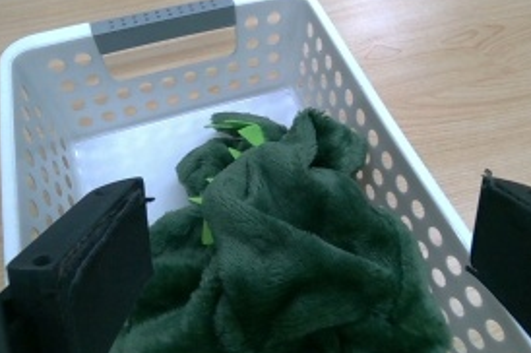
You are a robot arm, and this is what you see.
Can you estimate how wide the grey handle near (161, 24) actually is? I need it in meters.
0.017 m.
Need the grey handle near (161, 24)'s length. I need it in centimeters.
7.9 cm.
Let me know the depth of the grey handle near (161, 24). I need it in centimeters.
23.0 cm.
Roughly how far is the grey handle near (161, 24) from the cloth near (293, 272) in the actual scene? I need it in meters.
0.158 m.
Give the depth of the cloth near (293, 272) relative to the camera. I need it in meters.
0.150 m.
